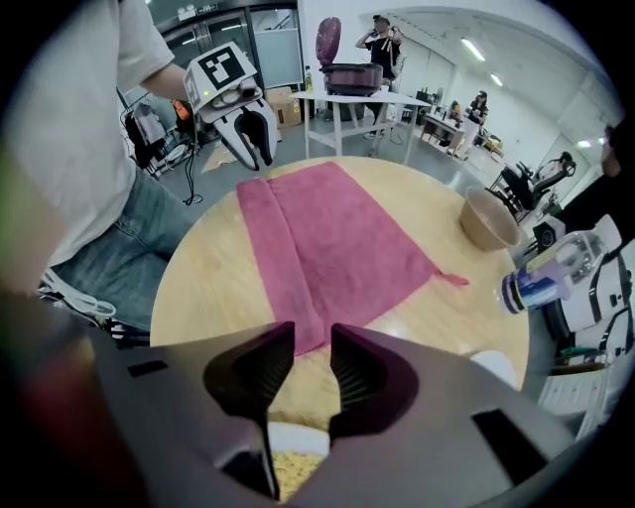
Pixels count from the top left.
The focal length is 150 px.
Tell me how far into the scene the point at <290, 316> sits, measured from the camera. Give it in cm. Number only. 14.7
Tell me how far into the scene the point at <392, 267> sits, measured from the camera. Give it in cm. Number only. 16.5
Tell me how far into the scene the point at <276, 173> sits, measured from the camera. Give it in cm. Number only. 28.1
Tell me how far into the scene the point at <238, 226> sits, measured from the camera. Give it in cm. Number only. 21.7
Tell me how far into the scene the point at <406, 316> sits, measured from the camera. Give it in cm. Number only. 13.6
